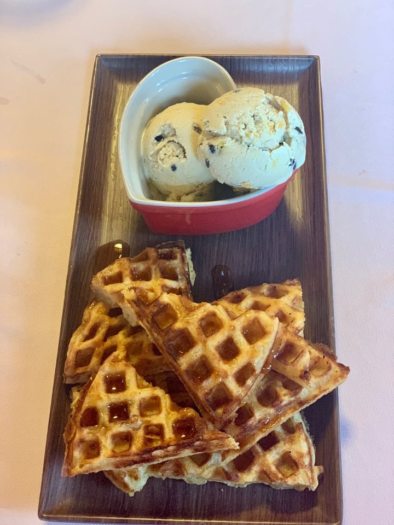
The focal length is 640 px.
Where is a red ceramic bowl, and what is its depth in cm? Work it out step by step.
Pixel: (132, 128)
Edges: (156, 68), (207, 233)
Apparent size = sqrt((207 - 156)^2 + (233 - 68)^2) = 173 px
True size: about 11.8 cm
Distance from the camera = focal length * true size / apparent size = 640 * 11.8 / 173 = 43.7 cm
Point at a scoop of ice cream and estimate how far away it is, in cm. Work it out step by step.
Pixel: (251, 139)
Edges: (202, 131), (305, 147)
Apparent size = sqrt((305 - 202)^2 + (147 - 131)^2) = 104 px
True size: about 6.5 cm
Distance from the camera = focal length * true size / apparent size = 640 * 6.5 / 104 = 40.0 cm
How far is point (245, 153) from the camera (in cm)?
39.7
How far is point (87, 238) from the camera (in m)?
0.463
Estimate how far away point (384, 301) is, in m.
0.462
